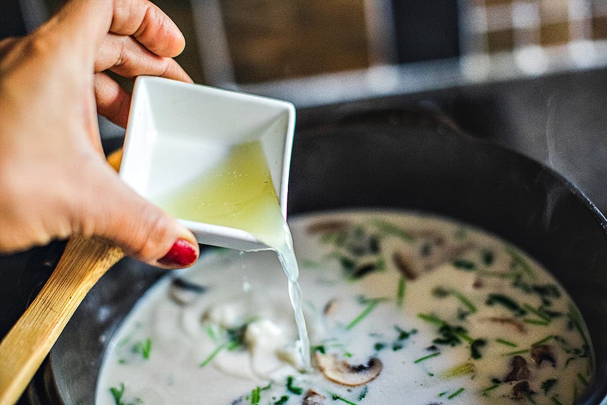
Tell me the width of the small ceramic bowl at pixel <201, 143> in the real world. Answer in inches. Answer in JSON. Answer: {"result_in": 3.2}
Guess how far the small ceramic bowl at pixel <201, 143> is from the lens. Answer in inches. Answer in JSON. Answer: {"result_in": 19.2}
